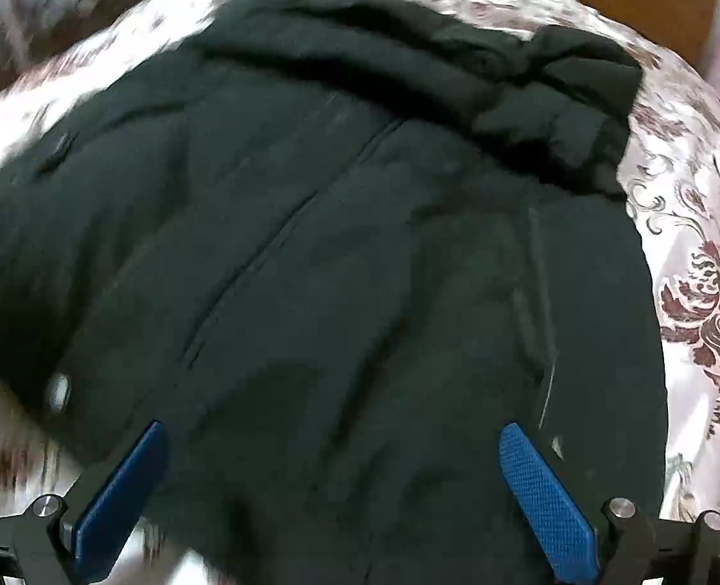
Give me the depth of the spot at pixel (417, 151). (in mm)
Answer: roughly 270 mm
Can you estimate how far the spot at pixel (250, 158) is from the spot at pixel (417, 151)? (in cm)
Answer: roughly 11.7 cm
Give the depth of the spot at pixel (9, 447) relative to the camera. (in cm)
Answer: roughly 12.4 cm
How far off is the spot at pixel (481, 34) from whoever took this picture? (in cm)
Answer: roughly 30.4 cm
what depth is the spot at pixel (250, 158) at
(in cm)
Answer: roughly 23.5 cm
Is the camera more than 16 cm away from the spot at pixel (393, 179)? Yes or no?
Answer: yes
